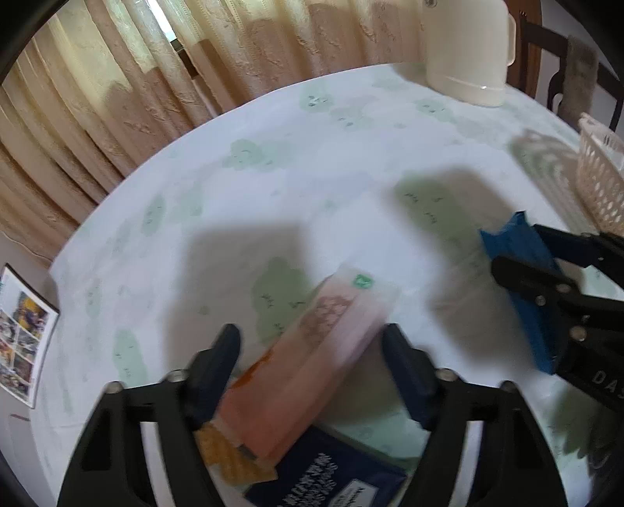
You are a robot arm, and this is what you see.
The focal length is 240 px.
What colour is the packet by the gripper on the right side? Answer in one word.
Blue
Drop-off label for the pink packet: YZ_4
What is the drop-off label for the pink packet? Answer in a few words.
YZ_4
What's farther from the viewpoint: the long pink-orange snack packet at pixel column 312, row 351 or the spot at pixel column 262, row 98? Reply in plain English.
The spot at pixel column 262, row 98, by depth.
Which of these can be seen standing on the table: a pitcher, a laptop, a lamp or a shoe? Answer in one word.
Pitcher
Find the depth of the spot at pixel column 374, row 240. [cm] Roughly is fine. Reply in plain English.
I'd say 15 cm.
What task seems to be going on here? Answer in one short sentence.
Robot grippers are handling small packets on a table.
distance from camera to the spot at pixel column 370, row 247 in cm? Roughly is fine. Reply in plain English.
I'd estimate 15 cm.
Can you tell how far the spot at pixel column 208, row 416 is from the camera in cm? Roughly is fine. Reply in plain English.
The depth is 7 cm.
